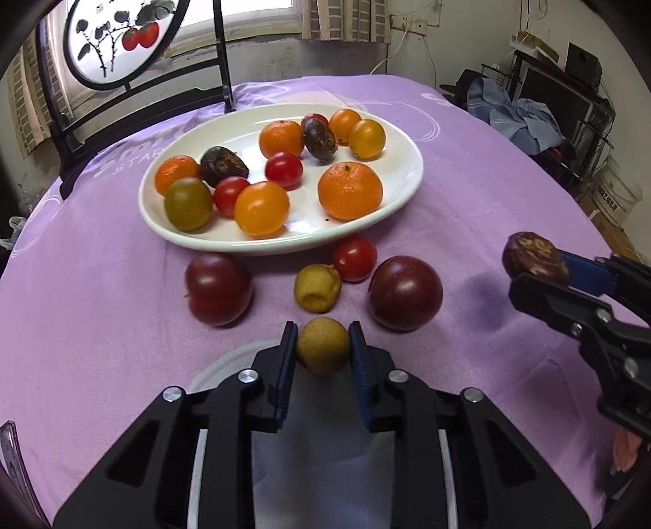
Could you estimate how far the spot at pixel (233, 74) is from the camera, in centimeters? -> 72.4
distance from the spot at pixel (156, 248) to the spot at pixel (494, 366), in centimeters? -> 25.5
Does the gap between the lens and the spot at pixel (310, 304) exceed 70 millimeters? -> Yes.
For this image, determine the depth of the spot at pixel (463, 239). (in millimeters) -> 177
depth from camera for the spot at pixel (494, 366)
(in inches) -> 4.6
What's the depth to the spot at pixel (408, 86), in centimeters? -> 41.4
